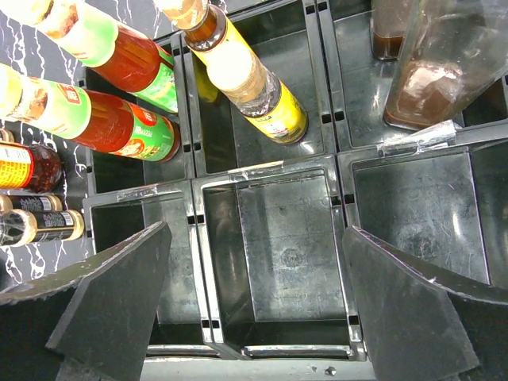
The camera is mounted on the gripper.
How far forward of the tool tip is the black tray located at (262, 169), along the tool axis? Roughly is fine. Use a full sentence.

For the fingertips to be even with the black tray located at (262, 169), the arm must advance 9 centimetres.

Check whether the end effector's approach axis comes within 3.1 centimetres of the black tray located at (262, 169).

no

